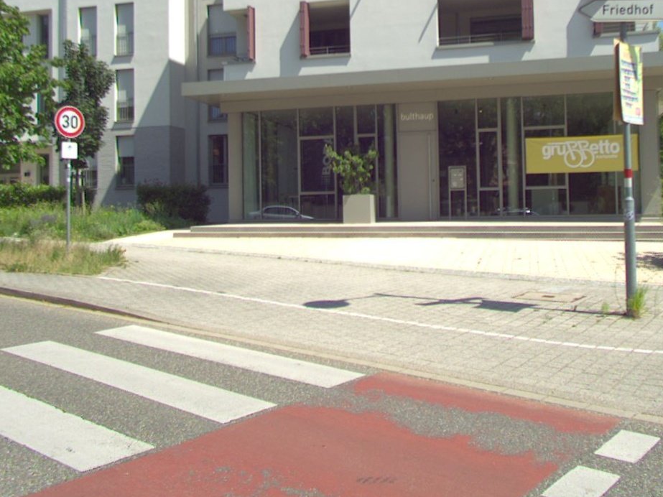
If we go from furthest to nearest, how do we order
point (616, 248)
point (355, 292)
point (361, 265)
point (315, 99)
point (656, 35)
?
point (315, 99), point (656, 35), point (616, 248), point (361, 265), point (355, 292)

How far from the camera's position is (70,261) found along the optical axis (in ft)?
43.2

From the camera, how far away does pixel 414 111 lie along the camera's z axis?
21.2m

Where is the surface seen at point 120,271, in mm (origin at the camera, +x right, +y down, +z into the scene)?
(-3681, 377, 12589)

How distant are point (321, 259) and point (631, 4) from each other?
27.3ft

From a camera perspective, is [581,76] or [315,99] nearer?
[581,76]

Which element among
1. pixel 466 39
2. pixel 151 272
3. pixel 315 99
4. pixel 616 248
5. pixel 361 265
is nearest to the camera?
pixel 151 272

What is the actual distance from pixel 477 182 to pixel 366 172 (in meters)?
3.27

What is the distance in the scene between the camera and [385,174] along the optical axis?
2229 cm

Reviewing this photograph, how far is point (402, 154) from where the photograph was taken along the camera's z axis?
21.3m

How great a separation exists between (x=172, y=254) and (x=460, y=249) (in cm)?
641

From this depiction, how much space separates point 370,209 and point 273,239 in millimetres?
3052

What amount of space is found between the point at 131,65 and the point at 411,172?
51.3ft

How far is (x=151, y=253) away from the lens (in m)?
16.6

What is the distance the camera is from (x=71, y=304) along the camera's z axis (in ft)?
30.3

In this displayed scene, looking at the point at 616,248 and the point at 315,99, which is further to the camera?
the point at 315,99

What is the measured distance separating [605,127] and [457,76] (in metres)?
4.42

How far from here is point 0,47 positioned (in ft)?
49.8

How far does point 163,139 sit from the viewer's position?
1199 inches

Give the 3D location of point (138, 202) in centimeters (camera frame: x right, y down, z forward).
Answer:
(-716, -168, 2659)

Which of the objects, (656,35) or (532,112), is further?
(532,112)

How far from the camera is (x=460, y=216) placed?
2100 centimetres

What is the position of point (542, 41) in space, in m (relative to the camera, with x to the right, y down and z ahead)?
(6.04, -5.75, 20.05)
